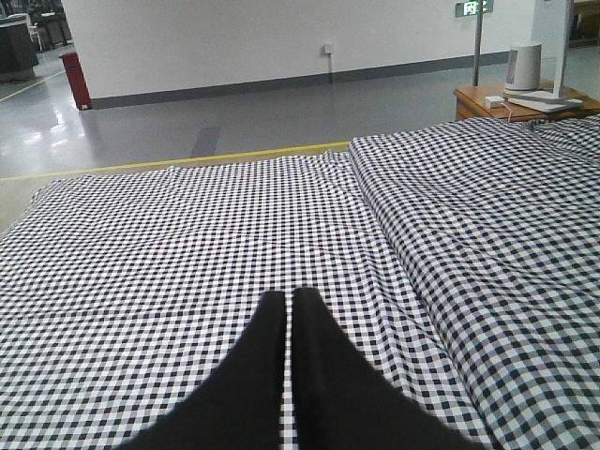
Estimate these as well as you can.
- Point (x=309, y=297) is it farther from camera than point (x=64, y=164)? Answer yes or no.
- No
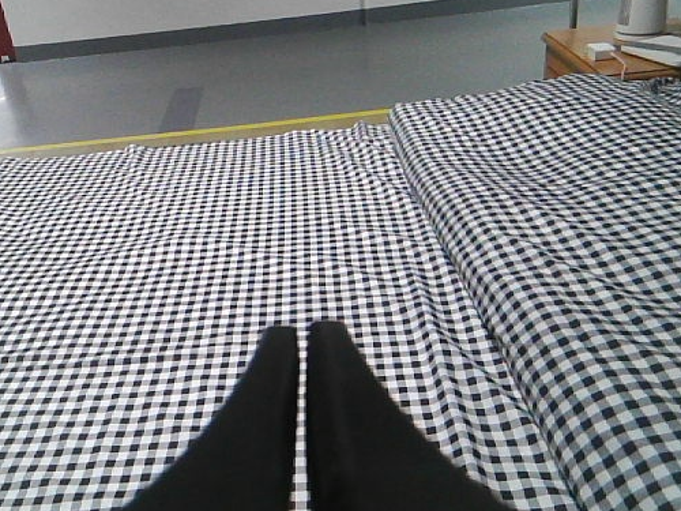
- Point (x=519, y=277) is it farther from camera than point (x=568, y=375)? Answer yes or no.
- Yes
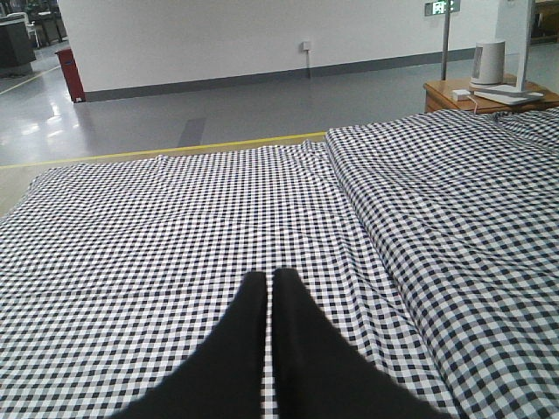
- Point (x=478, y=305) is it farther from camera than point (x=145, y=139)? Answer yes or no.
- No
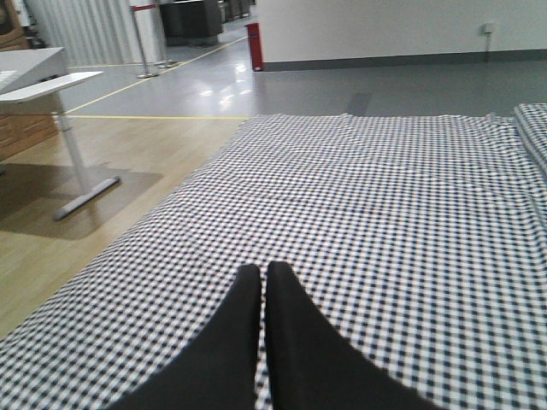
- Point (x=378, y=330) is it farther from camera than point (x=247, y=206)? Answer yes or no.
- No
